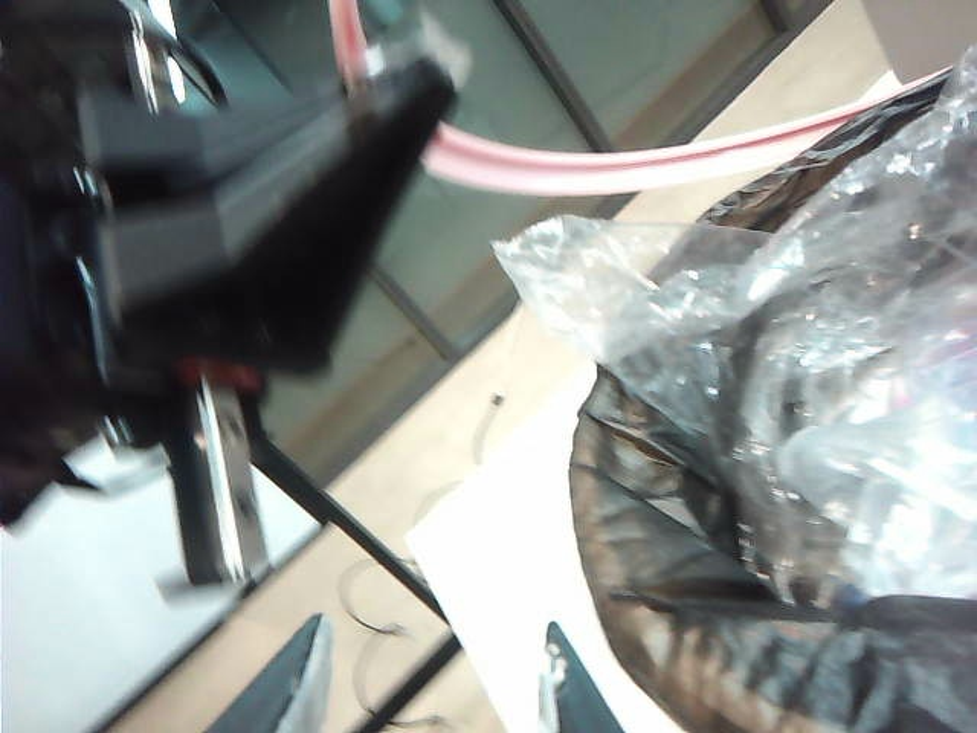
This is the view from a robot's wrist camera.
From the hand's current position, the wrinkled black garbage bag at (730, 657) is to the right.
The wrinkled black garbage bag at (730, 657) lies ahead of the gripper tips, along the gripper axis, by 31 mm.
